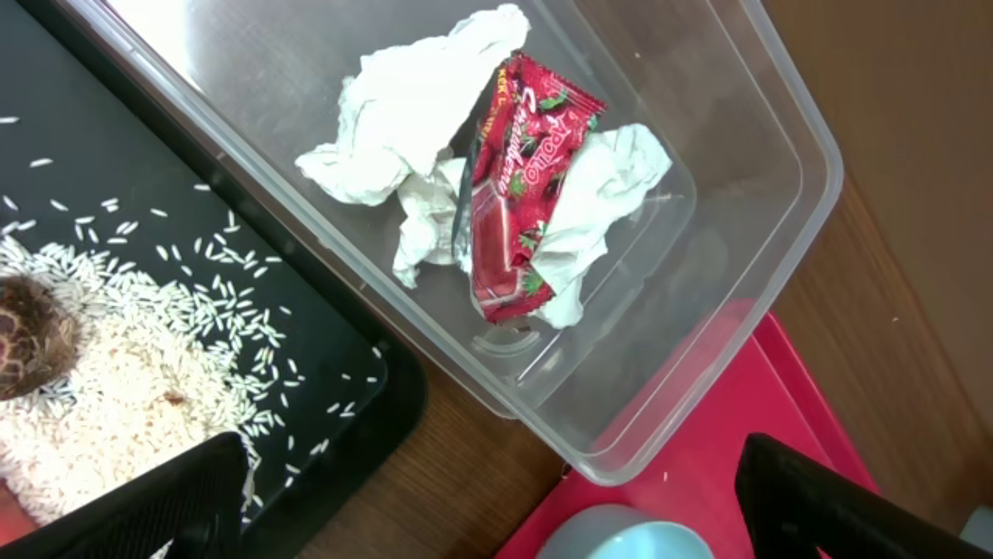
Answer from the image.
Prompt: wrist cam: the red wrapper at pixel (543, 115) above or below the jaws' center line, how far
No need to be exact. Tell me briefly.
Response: Jog 37 millimetres up.

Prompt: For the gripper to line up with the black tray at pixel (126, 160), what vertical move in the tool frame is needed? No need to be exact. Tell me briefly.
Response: Move 26 millimetres up.

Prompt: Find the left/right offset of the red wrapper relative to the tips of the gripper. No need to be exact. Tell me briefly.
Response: 23 millimetres right, approximately.

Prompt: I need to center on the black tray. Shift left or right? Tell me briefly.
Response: left

